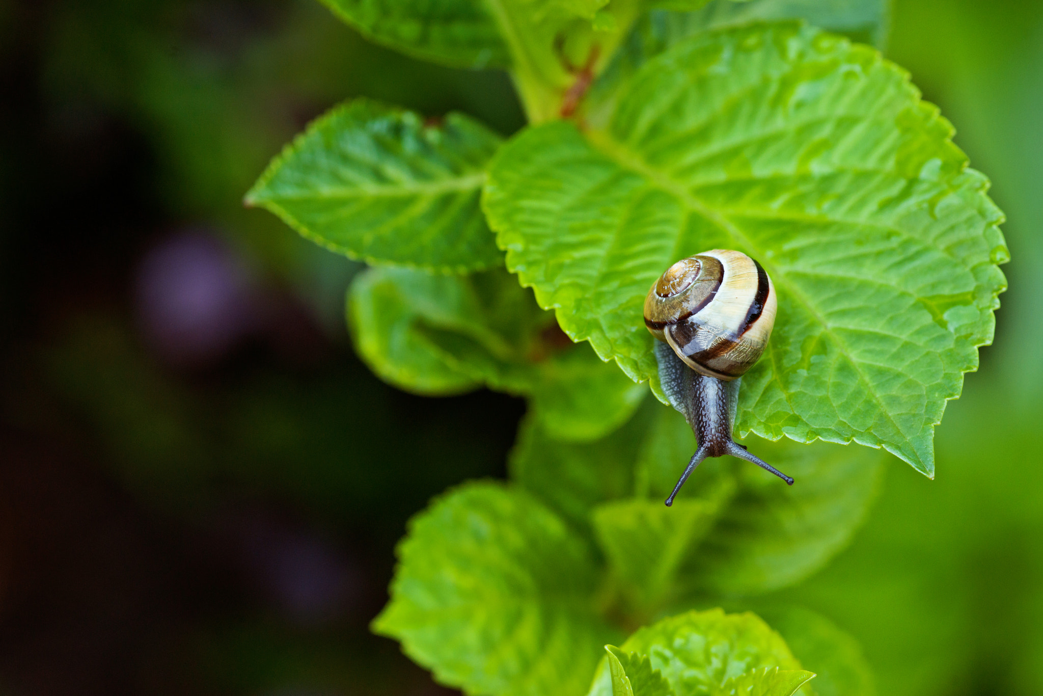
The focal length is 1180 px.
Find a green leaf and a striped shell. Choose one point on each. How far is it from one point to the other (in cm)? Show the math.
Green leaf: pixel (779, 203), depth: about 17.8 cm
Striped shell: pixel (713, 312), depth: about 18.2 cm
Offset in the image plane: about 1.9 cm
Depth offset = 18.2 - 17.8 = 0.4 cm
Distance = sqrt(offset in the image plane^2 + depth offset^2) = sqrt(1.9^2 + 0.4^2) = 1.9 cm
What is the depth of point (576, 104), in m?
0.203
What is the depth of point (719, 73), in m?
0.189
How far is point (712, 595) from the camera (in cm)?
22.7
